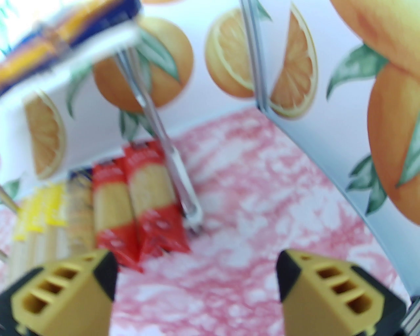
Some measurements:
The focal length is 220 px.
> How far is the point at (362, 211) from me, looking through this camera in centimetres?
35.0cm, roughly.
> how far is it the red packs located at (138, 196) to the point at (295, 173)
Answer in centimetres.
Just about 31.8cm.
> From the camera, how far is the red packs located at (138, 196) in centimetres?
About 34.9cm.
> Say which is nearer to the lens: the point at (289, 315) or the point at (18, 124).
The point at (289, 315) is nearer.
